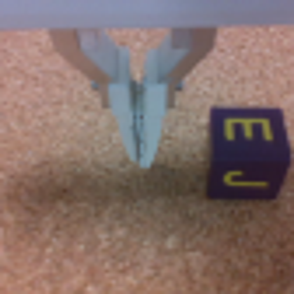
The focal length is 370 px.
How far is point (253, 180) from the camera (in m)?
0.179
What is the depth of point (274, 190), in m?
0.185
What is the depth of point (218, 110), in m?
0.186
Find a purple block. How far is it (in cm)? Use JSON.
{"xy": [243, 155], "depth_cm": 16.8}
